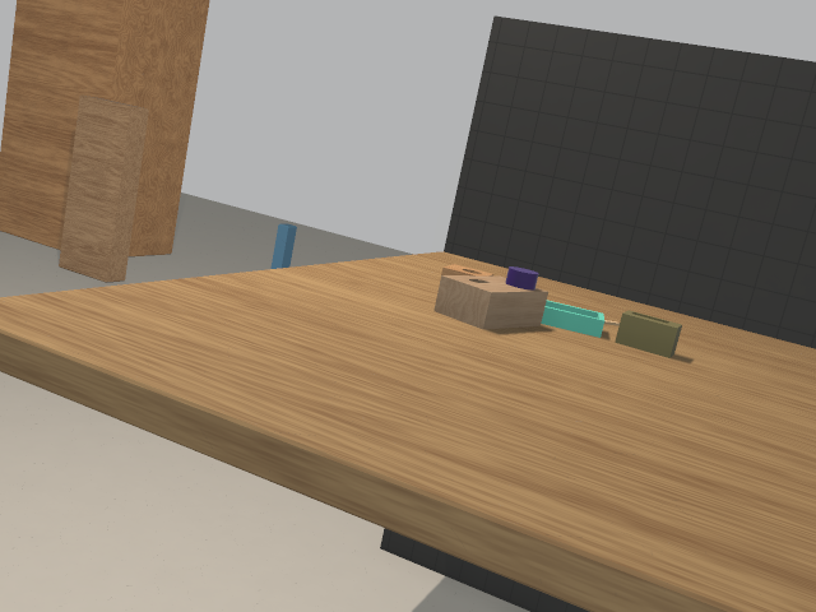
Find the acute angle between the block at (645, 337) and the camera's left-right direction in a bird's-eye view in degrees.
27°
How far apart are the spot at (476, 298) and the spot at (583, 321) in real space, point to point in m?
0.163 metres
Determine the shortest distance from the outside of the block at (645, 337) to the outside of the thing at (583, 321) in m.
0.018 metres
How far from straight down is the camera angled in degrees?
79°
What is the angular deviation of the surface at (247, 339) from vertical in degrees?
90°
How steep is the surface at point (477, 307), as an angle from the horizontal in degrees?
90°
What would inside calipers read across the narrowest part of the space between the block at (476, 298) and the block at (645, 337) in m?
0.089 metres
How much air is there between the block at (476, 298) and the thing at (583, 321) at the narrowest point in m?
0.010 metres
